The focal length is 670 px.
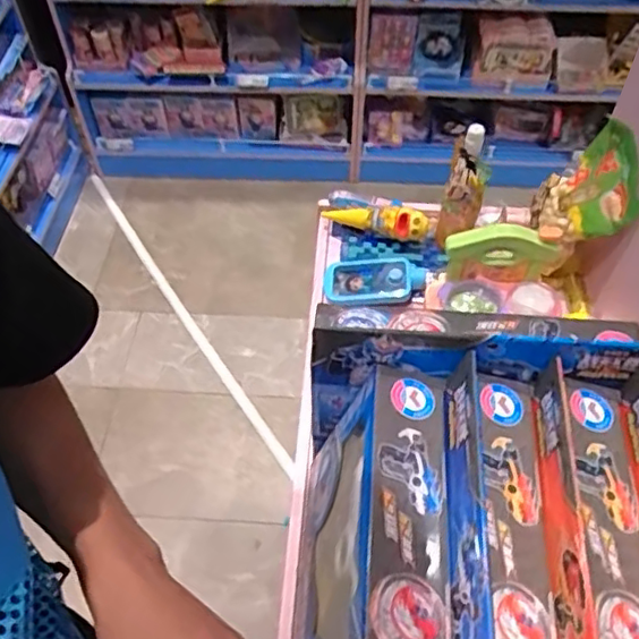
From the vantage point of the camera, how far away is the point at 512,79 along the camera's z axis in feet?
6.49

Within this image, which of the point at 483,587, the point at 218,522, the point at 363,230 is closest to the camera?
the point at 483,587

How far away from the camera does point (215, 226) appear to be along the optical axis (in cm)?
220.6

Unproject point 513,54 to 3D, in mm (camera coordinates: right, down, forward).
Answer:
(577, -785, 1974)

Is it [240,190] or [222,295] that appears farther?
[240,190]

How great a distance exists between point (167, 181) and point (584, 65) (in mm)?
1428

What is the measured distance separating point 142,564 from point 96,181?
2.08m

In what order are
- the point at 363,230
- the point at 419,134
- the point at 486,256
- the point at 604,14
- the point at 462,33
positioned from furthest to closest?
the point at 419,134 → the point at 462,33 → the point at 604,14 → the point at 363,230 → the point at 486,256

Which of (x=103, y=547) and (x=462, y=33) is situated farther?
(x=462, y=33)

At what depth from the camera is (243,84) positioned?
2.02 metres

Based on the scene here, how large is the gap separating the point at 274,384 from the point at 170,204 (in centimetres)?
84.0

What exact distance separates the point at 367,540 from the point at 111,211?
1965 mm

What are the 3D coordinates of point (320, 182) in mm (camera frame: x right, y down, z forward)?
(2, -457, 2225)

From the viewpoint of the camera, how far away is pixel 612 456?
1.579 feet

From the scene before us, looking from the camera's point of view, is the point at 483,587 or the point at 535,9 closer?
the point at 483,587

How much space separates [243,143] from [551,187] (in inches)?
65.90

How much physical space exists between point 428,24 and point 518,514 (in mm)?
1817

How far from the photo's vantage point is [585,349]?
494 mm

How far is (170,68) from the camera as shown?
2.00 meters

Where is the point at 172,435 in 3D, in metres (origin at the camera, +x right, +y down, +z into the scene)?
(-0.386, 0.305, 1.748)

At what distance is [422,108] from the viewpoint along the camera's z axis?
7.196 feet

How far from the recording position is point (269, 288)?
79.55 inches

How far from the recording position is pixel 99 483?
1.533ft
